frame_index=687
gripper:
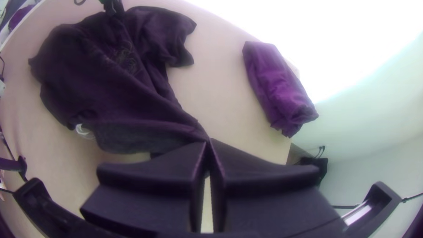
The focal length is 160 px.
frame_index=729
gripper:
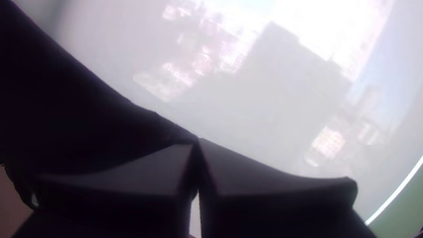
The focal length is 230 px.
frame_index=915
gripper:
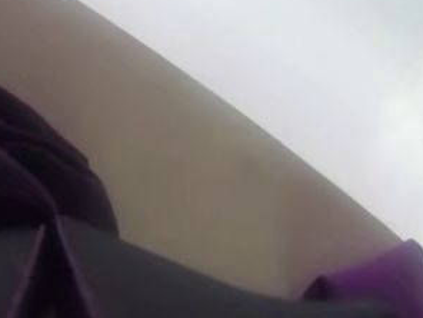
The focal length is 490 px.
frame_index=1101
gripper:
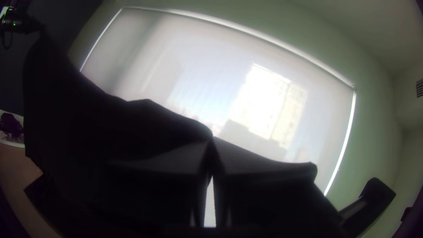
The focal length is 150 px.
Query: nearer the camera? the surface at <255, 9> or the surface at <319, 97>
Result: The surface at <319, 97>
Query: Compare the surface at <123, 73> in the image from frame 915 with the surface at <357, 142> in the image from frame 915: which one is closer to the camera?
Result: The surface at <123, 73> in the image from frame 915
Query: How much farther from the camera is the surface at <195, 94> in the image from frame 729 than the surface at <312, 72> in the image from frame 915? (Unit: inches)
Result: 5 inches
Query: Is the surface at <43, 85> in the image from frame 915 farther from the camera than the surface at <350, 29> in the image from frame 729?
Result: No
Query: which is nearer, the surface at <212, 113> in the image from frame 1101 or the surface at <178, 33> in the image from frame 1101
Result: The surface at <212, 113> in the image from frame 1101
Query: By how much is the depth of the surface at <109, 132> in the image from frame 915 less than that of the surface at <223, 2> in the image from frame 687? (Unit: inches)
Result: 6 inches
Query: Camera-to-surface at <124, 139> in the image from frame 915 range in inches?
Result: 14 inches
